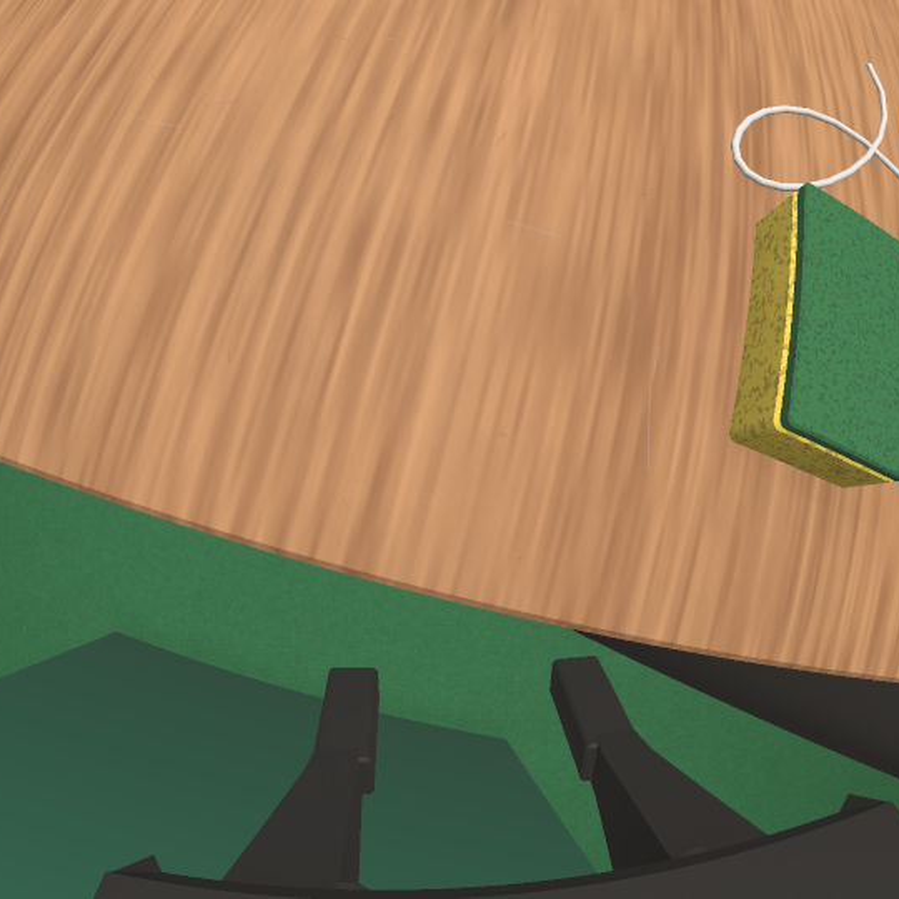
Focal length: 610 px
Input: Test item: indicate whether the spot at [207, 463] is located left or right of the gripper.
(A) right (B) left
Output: (B) left
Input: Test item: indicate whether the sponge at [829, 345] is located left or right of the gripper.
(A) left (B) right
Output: (B) right
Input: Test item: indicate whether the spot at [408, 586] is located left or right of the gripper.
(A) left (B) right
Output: (A) left
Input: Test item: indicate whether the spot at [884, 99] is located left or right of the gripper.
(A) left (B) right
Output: (B) right
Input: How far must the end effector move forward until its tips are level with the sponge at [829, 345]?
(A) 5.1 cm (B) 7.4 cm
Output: (A) 5.1 cm
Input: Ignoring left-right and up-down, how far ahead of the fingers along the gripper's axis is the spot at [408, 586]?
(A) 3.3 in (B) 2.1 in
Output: (B) 2.1 in
